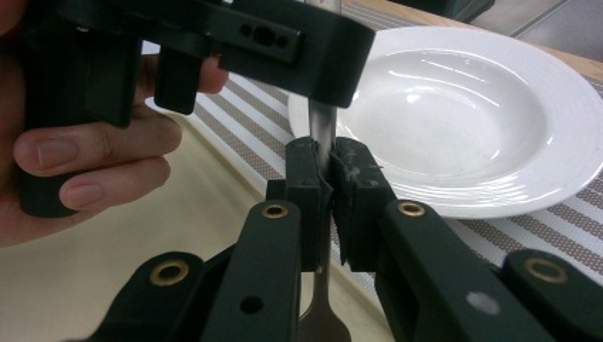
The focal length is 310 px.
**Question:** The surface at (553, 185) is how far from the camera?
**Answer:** 6.6in.

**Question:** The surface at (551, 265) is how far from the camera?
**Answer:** 2.2in.

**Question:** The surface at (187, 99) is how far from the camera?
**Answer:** 5.7in.

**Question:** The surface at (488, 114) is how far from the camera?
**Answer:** 9.6in.

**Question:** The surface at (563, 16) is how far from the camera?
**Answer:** 69.0in.

